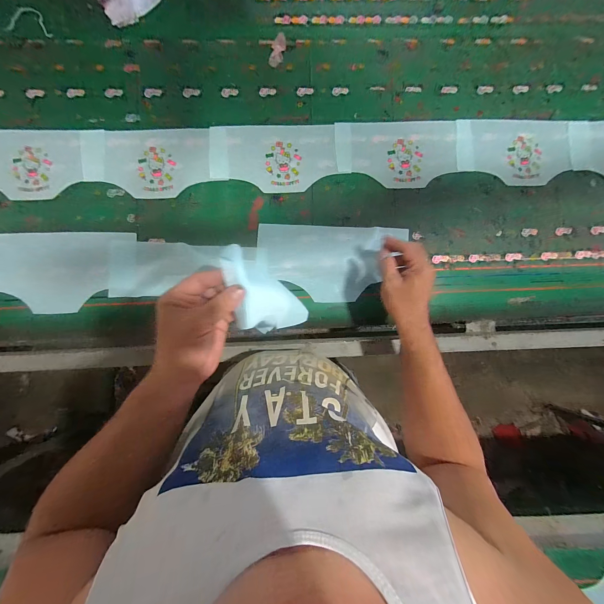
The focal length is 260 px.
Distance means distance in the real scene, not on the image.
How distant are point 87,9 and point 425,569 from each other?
100.6 cm

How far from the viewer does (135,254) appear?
1.688ft

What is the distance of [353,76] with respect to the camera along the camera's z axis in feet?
1.783

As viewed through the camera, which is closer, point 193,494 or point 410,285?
point 193,494

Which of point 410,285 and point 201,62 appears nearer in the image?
point 410,285

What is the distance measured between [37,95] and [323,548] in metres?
0.884

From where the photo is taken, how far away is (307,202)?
52.5 cm

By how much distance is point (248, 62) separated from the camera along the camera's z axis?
53.3 cm

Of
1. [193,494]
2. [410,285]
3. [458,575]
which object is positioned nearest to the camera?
[458,575]

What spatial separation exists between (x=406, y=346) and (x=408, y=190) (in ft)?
1.075

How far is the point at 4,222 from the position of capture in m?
0.511

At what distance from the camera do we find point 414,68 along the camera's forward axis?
0.549 meters

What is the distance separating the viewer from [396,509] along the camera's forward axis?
0.217 metres

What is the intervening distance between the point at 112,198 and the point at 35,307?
0.255m

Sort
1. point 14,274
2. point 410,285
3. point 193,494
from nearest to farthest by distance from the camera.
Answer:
1. point 193,494
2. point 410,285
3. point 14,274

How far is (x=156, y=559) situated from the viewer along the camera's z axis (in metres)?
0.185

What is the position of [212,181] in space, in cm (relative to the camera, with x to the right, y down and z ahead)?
(-18.0, -24.3, 52.2)

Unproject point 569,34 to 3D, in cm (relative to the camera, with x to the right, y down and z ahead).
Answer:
(57.6, -57.5, 55.9)

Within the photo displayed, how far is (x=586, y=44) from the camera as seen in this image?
1.823 ft

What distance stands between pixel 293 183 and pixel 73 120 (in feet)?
1.501

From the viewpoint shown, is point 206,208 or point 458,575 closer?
point 458,575

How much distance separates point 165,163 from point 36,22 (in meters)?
0.399

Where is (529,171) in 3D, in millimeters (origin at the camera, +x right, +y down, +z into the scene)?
(480, -276, 549)
